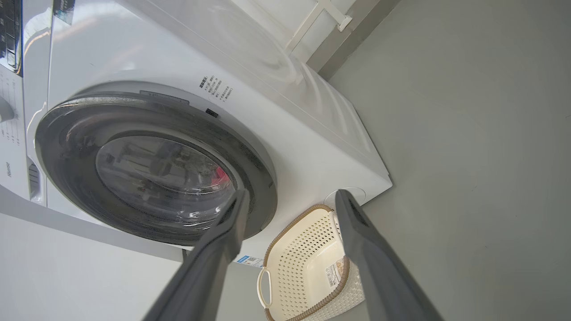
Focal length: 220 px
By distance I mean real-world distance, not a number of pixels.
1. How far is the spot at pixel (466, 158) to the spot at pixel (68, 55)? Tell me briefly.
Roughly 706mm in a straight line.
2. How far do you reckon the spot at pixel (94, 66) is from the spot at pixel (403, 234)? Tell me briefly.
Best guess: 641mm.
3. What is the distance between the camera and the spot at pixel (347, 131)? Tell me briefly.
That's 513mm.
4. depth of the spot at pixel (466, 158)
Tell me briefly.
That's 429mm.
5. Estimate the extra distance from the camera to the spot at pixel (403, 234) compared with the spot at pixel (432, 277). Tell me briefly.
The gap is 80mm.
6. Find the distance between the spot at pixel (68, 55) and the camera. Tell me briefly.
296mm, roughly.
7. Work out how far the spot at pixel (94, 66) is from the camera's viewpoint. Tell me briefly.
It's 309mm away.
